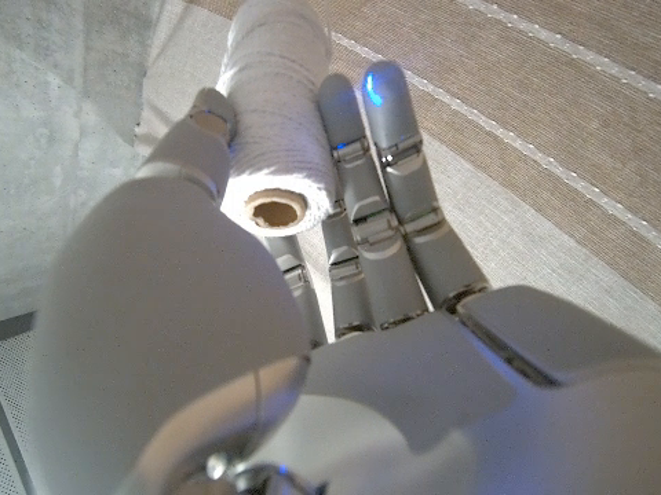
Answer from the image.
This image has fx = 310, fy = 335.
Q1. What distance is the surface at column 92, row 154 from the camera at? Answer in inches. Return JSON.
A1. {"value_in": 37.1}

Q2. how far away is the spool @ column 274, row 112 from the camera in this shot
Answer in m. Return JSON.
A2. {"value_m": 0.107}

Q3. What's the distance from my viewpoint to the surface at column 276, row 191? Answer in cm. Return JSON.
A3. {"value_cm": 10.5}

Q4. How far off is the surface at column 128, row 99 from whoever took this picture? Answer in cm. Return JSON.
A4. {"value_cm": 93.6}

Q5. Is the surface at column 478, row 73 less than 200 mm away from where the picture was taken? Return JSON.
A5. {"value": false}

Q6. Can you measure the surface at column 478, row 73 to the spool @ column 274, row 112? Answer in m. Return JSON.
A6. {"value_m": 0.480}

